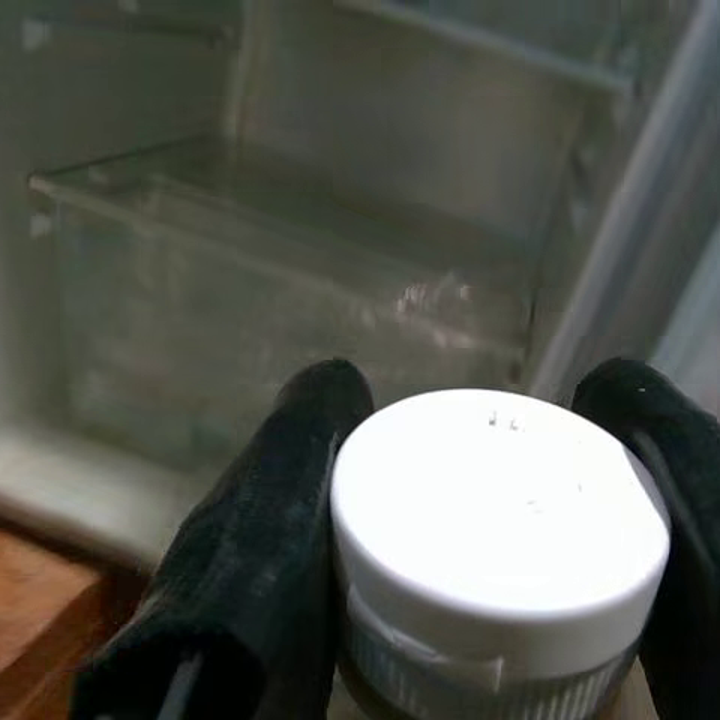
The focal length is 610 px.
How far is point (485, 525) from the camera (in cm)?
6.2
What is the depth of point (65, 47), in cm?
41.7
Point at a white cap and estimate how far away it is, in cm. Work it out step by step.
Position in the image: (504, 528)
Edges: (339, 557), (665, 519)
Apparent span = √((665 - 339)² + (557 - 519)²) = 328 px
Actual span ≈ 3.4 cm
Distance from the camera = focal length × actual span / apparent span = 610 × 3.4 / 328 = 6.3 cm
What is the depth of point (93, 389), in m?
0.509
